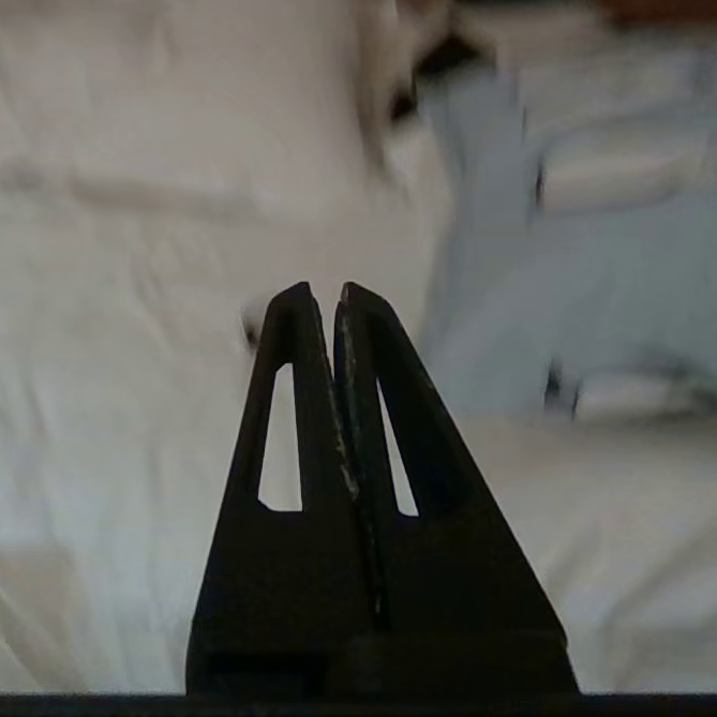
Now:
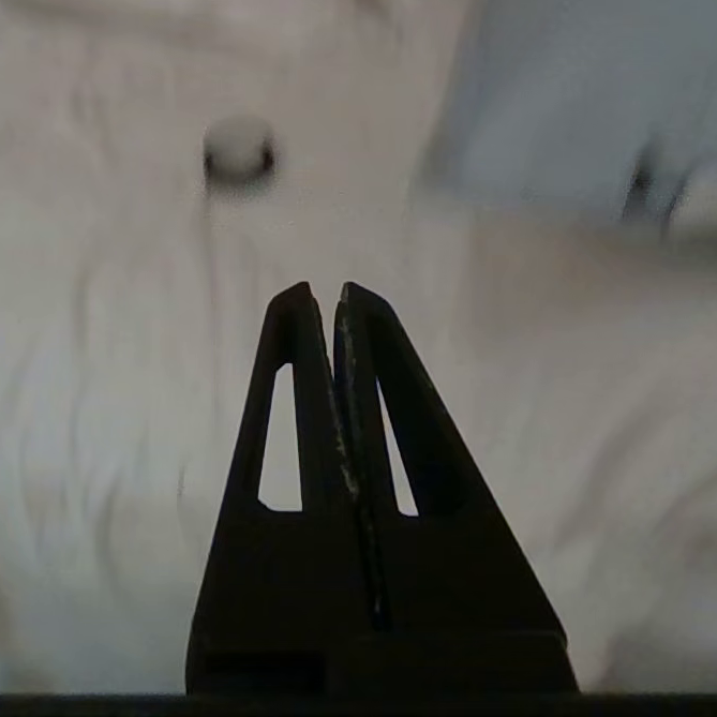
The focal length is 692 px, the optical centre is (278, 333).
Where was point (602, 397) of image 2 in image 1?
[553, 534]
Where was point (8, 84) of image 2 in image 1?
[82, 268]
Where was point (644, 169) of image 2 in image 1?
[554, 378]
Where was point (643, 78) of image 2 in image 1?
[548, 316]
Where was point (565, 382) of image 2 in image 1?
[526, 522]
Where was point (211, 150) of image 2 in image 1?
[250, 322]
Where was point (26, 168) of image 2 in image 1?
[102, 345]
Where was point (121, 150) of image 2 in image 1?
[177, 325]
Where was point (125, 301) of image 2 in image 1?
[188, 459]
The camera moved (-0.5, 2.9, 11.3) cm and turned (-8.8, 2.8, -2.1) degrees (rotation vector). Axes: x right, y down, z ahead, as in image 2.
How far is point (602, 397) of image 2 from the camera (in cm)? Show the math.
Same point in image 1: (553, 534)
Lens distortion: small
With the camera's turn undone = (553, 534) rotated by (8.8, -2.8, 2.1) degrees = (501, 429)
Parallax in x = 501 - 602 = -101 px
Pixels from centre = 501 - 278 = 223 px
Depth = (focal length * move right - pixels from centre * move ahead) / parallax = (692 * (-0.5) - 223 * 11.3) / (-101) = (-346 - 2519.9) / (-101) = -2865.9 / (-101) = 28.4 cm
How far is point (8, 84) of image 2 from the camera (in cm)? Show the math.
Same point in image 1: (82, 268)
Lens distortion: small
With the camera's turn undone = (82, 268) rotated by (8.8, -2.8, 2.1) degrees = (43, 148)
Parallax in y = 148 - 84 = 64 px
Pixels from centre = 148 - 333 = -185 px
Depth = (focal length * move down - pixels from centre * move ahead) / parallax = (692 * 2.9 - (-185) * 11.3) / 64 = (2006.8 - (-2090.5)) / 64 = 4097.3 / 64 = 64.0 cm
